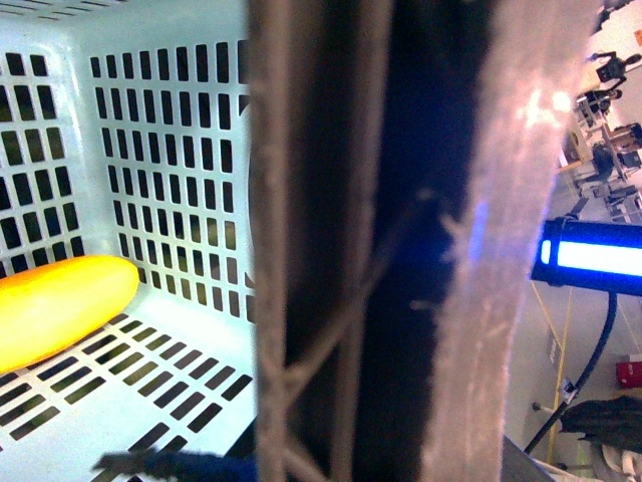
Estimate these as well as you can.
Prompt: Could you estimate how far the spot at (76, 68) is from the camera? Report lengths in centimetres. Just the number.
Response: 28.0

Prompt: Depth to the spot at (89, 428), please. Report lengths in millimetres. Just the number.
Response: 233

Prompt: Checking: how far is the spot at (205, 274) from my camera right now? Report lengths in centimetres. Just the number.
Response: 30.5

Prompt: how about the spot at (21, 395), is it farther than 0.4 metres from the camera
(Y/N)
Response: N.

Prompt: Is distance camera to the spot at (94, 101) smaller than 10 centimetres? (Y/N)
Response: N.

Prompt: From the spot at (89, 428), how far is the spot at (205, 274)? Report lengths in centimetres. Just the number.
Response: 12.1

